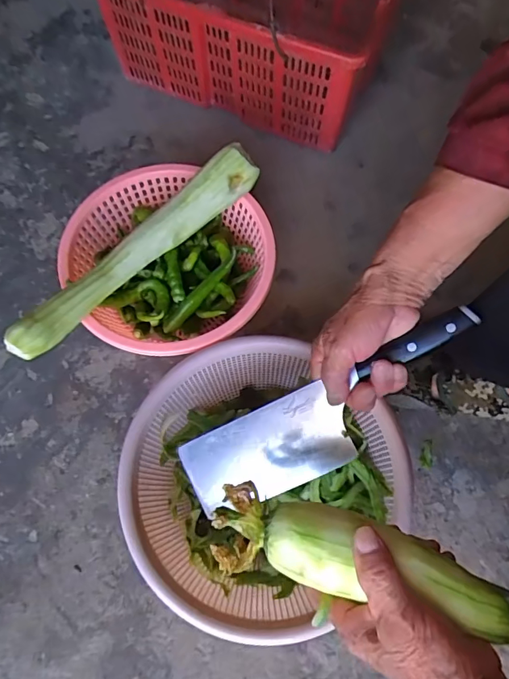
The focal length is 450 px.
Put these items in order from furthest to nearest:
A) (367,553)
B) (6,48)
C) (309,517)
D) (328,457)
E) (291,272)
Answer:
(6,48) > (291,272) > (328,457) > (309,517) > (367,553)

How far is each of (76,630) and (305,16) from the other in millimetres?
920

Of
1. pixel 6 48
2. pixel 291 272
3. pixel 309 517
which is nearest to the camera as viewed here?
pixel 309 517

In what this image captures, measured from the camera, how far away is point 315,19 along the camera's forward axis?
73.8 cm

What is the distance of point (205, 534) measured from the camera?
45.3 cm

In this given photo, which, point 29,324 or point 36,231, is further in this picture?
point 36,231

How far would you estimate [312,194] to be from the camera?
0.651 metres

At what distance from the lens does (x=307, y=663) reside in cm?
45.4

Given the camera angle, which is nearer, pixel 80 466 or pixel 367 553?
pixel 367 553

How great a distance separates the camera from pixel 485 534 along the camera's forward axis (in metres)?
0.495

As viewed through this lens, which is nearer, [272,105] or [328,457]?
[328,457]

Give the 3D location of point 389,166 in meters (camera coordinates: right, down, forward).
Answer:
(0.203, -0.260, 0.671)

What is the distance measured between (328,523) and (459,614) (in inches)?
3.70

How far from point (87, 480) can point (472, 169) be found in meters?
0.486

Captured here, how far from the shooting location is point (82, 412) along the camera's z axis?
53.8 centimetres

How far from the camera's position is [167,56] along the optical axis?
64.8 cm

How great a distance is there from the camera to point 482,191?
327 mm

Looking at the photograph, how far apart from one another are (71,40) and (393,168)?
0.593 metres

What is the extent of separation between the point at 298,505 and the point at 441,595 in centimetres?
10.2

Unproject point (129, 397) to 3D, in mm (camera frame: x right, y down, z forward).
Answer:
(-153, 71, 545)

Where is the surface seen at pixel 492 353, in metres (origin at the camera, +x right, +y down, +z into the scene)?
(0.205, 0.012, 0.384)

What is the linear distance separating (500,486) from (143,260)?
48.3cm

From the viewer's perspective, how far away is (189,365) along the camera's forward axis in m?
0.469
